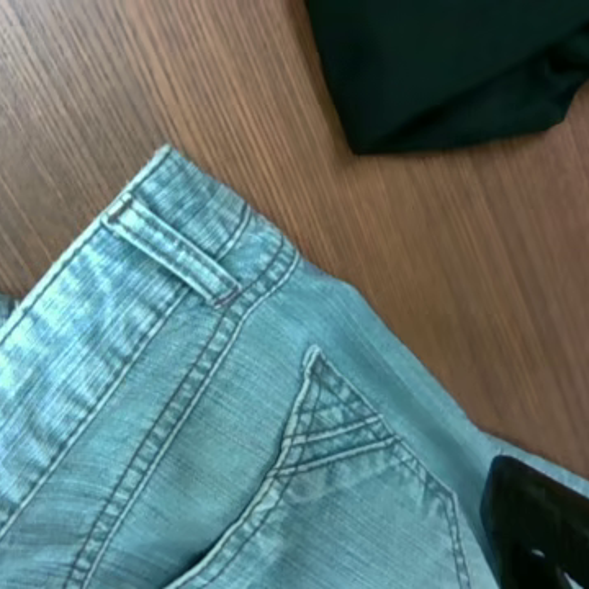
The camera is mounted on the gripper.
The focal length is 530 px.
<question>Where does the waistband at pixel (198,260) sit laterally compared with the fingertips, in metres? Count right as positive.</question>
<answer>-0.010</answer>
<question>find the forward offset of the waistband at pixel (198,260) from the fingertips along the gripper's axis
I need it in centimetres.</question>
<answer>9.3</answer>
